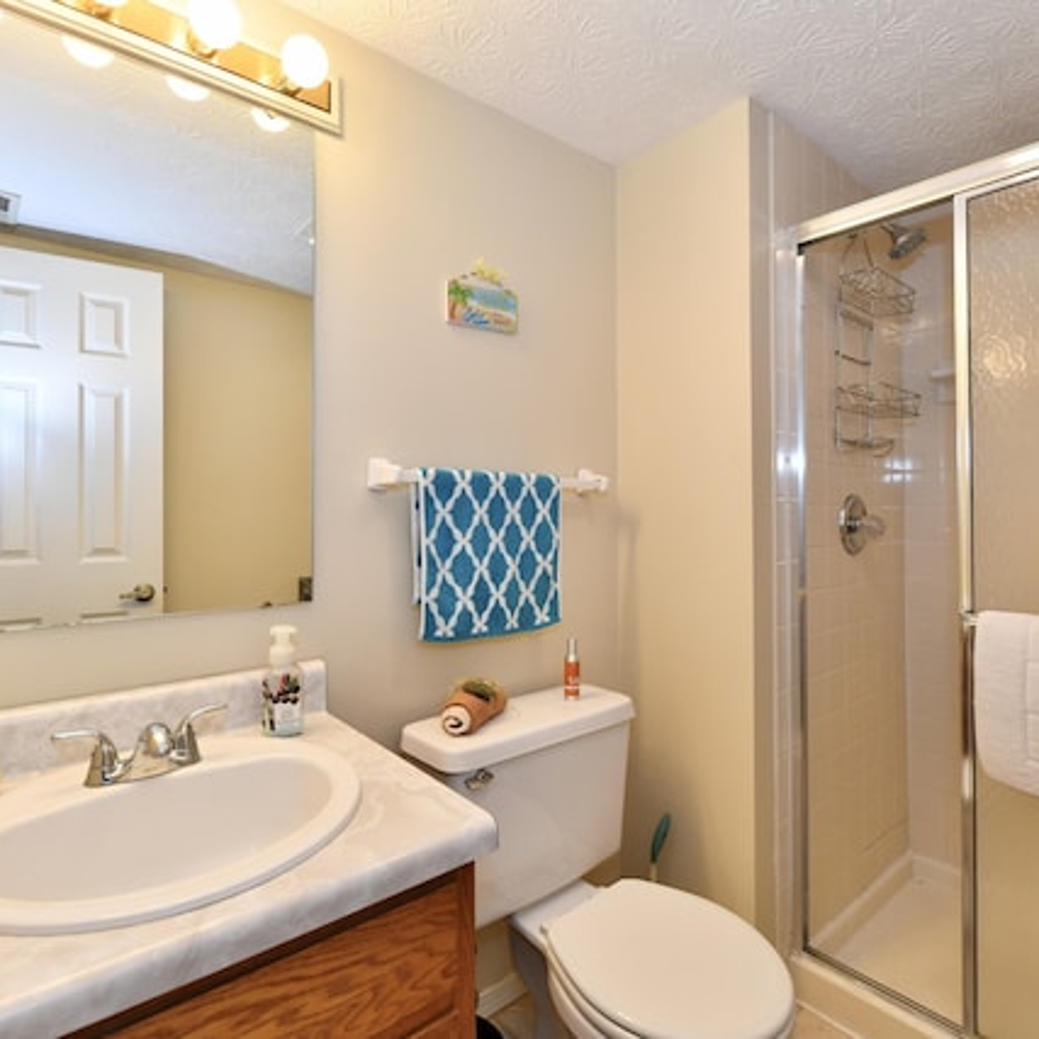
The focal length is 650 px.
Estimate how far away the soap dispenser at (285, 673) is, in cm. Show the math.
Endpoints: (281, 624), (283, 736)
Physical span: about 18.9 cm
Span in the image = sqrt((283 - 281)^2 + (736 - 624)^2) = 112 px
Distance = focal length * physical span / span in the image = 650 * 18.9 / 112 = 109.7 cm
